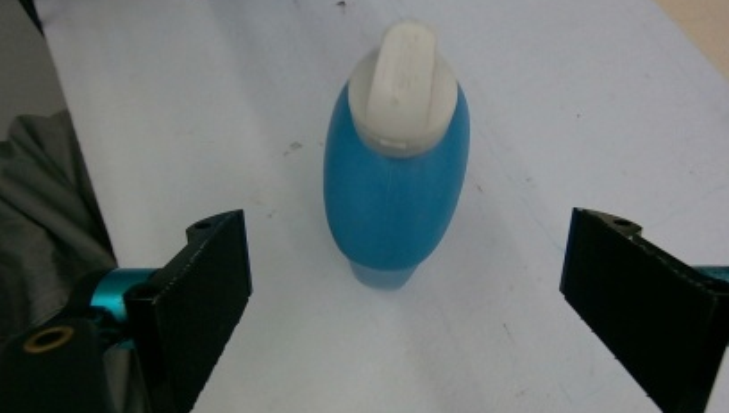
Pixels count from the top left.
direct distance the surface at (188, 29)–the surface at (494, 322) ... 14.2 inches
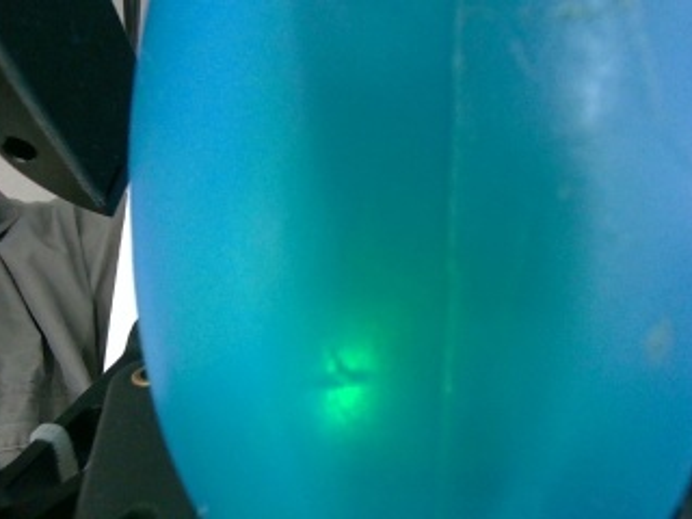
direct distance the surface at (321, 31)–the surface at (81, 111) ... 1.8 inches
